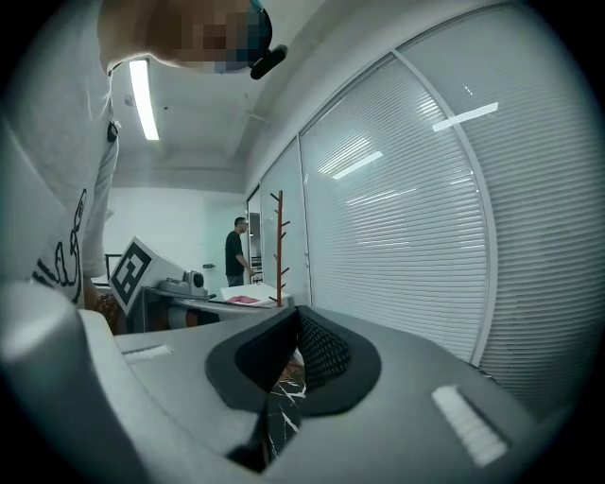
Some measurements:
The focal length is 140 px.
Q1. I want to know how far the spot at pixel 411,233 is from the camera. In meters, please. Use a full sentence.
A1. The picture puts the spot at pixel 411,233 at a depth of 0.6 m.

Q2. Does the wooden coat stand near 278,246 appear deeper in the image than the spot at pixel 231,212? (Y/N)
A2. N

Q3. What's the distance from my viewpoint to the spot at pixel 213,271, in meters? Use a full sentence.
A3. The picture puts the spot at pixel 213,271 at a depth of 2.8 m.

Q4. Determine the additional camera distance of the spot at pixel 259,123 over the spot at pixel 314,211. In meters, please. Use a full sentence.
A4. In this image, the spot at pixel 259,123 is behind the spot at pixel 314,211 by roughly 1.1 m.

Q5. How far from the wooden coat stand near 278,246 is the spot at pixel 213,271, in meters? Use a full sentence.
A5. The actual distance between the spot at pixel 213,271 and the wooden coat stand near 278,246 is close to 2.5 m.

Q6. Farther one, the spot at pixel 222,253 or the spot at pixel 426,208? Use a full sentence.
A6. Between the spot at pixel 222,253 and the spot at pixel 426,208, the greater distance from the camera belongs to the spot at pixel 222,253.

